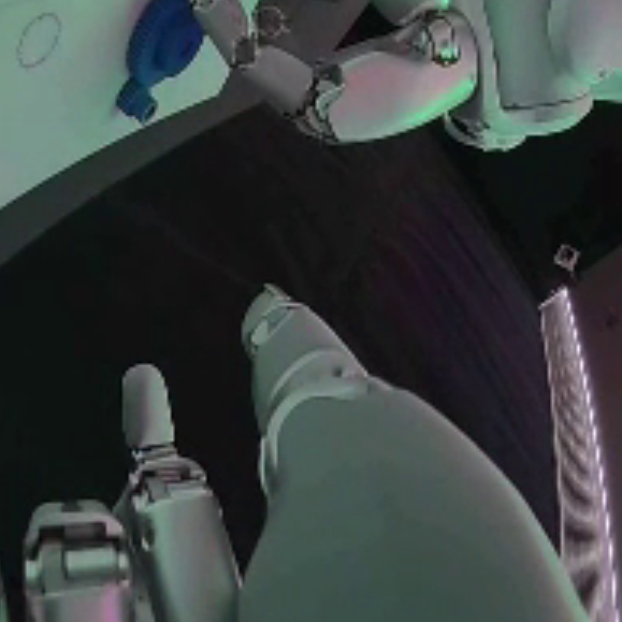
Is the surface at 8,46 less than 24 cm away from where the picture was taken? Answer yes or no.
yes

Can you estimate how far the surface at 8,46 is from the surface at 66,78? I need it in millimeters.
Somewhere around 52 mm.

